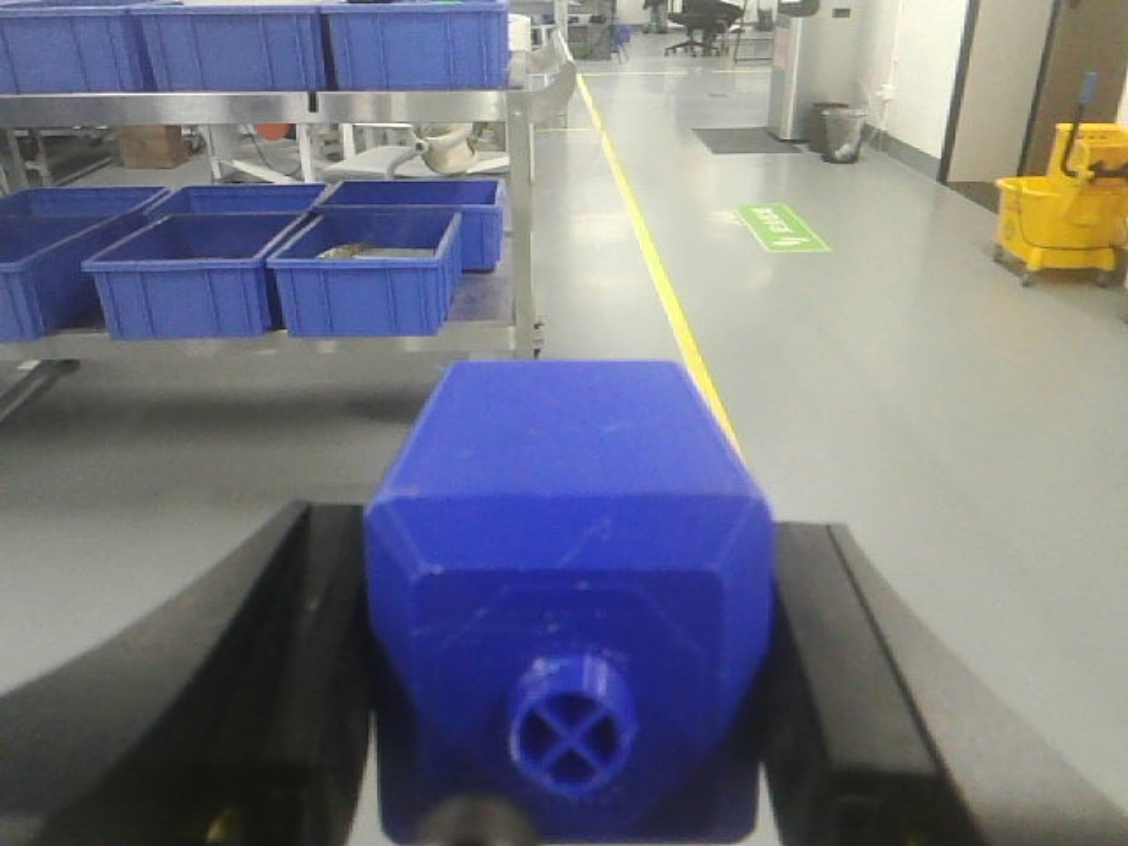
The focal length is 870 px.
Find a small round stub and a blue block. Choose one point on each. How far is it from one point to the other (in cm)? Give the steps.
Small round stub: at (570, 735), depth ~ 8.4 cm
Blue block: at (566, 439), depth ~ 10.1 cm
Offset across the image ~ 2.7 cm
Depth offset = 10.1 - 8.4 = 1.7 cm
Distance = sqrt(offset across the image**2 + depth offset**2) = sqrt(2.7**2 + 1.7**2) = 3.2 cm
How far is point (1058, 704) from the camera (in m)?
1.487
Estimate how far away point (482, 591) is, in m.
0.084
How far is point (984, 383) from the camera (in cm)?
250.3
